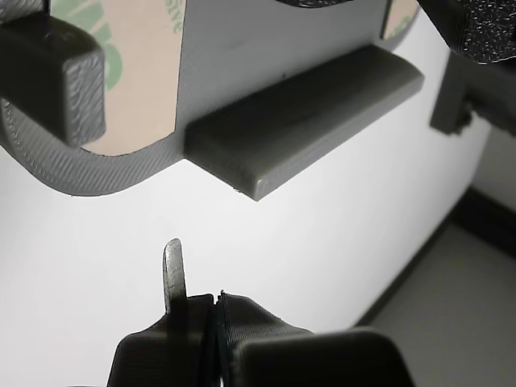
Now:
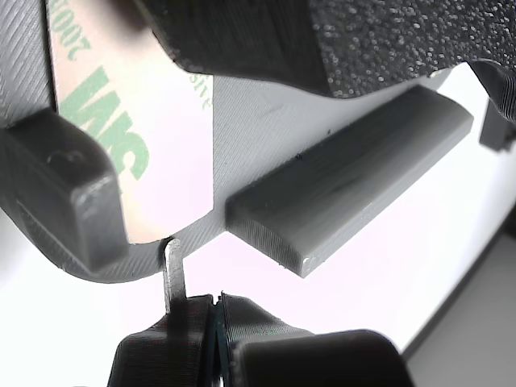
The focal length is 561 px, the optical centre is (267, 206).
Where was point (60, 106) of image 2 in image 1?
[52, 9]
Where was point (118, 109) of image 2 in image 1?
[101, 20]
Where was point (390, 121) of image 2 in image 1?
[343, 71]
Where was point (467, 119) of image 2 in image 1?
[418, 77]
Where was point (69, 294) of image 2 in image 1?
[28, 228]
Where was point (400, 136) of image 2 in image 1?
[352, 84]
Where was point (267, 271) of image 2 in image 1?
[215, 228]
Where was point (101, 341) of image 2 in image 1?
[54, 282]
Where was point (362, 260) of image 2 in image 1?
[308, 229]
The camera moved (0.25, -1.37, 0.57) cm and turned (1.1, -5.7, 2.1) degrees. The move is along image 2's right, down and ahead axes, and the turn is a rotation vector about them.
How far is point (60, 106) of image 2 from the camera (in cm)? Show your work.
Same point in image 1: (52, 9)
Lens distortion: too large to triangulate
Estimated depth ≈ 7.2 cm
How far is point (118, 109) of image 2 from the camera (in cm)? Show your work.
Same point in image 1: (101, 20)
Lens distortion: too large to triangulate
Estimated depth ≈ 8.2 cm
